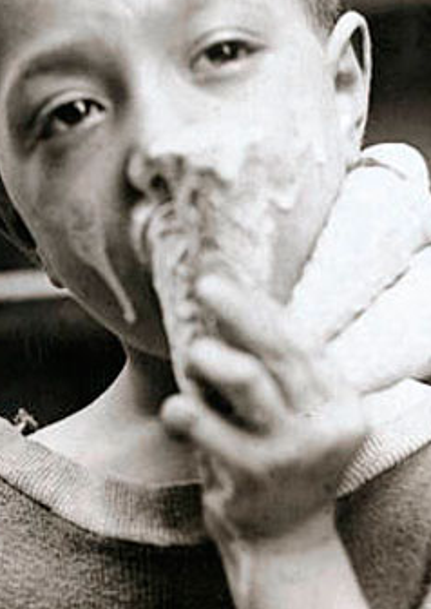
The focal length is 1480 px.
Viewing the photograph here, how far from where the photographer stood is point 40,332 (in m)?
0.65

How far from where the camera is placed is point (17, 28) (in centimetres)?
55

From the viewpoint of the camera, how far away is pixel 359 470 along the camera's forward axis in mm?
530

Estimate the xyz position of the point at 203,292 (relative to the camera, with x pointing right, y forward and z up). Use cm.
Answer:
(0, 49, 0)

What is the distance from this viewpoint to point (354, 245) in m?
0.54

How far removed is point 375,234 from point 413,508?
0.10 metres

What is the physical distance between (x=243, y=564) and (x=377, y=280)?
0.12 metres

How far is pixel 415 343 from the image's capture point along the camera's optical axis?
1.76 ft

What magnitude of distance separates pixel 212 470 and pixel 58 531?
0.13 metres

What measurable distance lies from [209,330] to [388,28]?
17 cm

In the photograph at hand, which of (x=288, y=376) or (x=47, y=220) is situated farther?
(x=47, y=220)

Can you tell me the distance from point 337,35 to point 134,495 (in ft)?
0.64

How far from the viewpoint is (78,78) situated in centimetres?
53

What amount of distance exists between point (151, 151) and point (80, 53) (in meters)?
0.05

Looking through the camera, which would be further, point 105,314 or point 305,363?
point 105,314

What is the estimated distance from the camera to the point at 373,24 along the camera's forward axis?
597 mm

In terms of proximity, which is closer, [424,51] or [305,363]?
[305,363]

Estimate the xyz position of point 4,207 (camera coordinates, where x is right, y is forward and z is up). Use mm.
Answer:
(-88, 618, 40)

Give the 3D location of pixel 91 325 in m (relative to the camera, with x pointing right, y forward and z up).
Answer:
(-0.05, 0.64, -0.01)

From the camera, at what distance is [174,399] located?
49cm

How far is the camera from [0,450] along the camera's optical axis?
632 millimetres
